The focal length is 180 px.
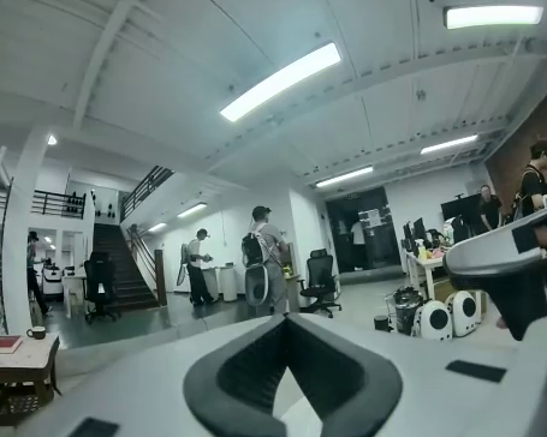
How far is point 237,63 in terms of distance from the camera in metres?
1.413

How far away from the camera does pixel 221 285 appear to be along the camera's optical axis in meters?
3.614

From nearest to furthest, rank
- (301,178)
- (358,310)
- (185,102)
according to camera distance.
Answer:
(185,102) → (358,310) → (301,178)

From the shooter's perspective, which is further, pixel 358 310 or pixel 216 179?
pixel 216 179

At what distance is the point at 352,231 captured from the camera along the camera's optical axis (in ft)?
16.325

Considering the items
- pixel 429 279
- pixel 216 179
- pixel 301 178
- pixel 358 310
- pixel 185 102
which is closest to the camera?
pixel 429 279

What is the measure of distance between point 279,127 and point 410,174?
150.87 inches

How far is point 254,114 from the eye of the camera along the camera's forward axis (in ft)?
7.025

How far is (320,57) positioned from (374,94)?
126.2 centimetres

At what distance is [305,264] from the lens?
3403 millimetres

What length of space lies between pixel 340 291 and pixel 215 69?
483.1cm

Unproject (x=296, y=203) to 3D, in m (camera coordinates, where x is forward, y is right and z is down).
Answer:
(3.643, 0.461, -0.305)

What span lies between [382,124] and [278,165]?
2.014 m

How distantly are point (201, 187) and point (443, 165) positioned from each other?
19.501 ft

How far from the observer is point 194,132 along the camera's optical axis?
2290 mm

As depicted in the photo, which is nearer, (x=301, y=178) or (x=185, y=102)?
(x=185, y=102)

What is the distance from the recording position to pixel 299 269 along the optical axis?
3.203m

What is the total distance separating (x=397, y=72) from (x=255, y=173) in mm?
2927

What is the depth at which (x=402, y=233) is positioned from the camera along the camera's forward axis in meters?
4.171

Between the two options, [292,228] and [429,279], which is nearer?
[429,279]

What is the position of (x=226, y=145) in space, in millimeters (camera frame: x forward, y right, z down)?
(2703, -737, -1140)

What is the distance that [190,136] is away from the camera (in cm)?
234.2

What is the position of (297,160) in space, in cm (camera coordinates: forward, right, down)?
(341.1, 46.1, -113.4)
